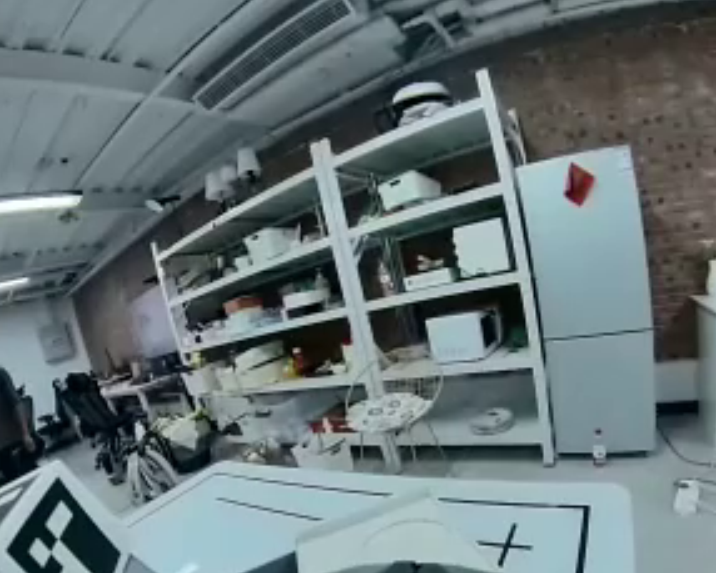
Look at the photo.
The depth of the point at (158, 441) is 3.0 m.
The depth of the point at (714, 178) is 1.6 m.
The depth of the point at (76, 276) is 5.8 m.
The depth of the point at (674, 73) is 1.7 m.
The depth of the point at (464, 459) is 2.0 m.
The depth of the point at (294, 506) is 0.5 m.
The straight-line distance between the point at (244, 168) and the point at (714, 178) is 2.9 m.
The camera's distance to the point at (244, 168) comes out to 2.7 m.
